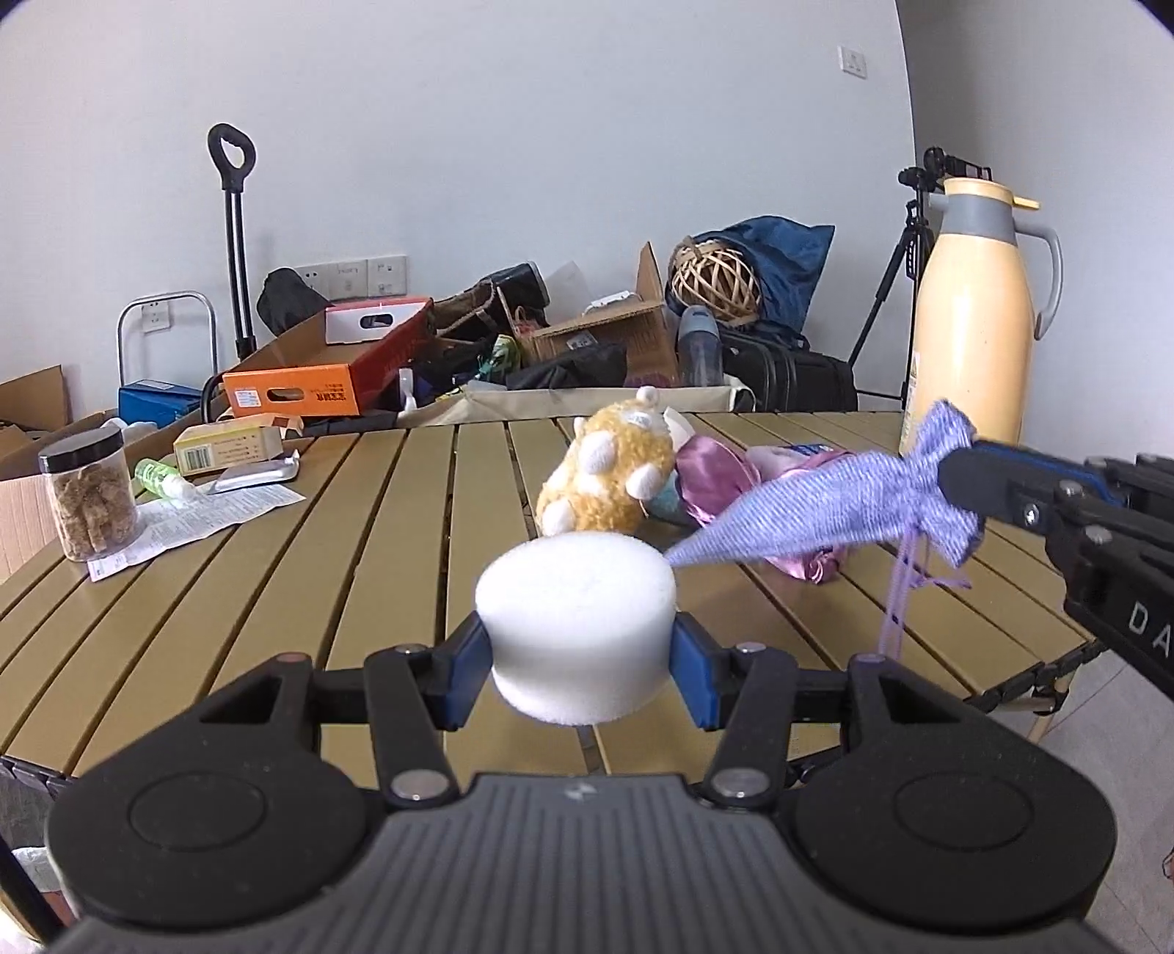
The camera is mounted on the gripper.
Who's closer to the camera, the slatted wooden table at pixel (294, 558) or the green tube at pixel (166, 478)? Looking at the slatted wooden table at pixel (294, 558) and the green tube at pixel (166, 478), what sits nearer the lens is the slatted wooden table.
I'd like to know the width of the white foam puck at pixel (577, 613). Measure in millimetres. For the white foam puck at pixel (577, 613), the width is 49 mm.
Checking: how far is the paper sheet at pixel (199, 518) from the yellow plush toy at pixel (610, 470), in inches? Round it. The 3D distance between the paper sheet at pixel (199, 518) and the yellow plush toy at pixel (610, 470) comes to 14 in.
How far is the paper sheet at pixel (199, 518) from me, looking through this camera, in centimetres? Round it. The paper sheet at pixel (199, 518) is at a depth of 39 cm.
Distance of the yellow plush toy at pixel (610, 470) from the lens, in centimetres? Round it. Measured from the camera, the yellow plush toy at pixel (610, 470) is 30 cm away.
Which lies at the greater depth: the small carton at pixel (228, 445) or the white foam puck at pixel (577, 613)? For the small carton at pixel (228, 445) versus the white foam puck at pixel (577, 613), the deeper object is the small carton.
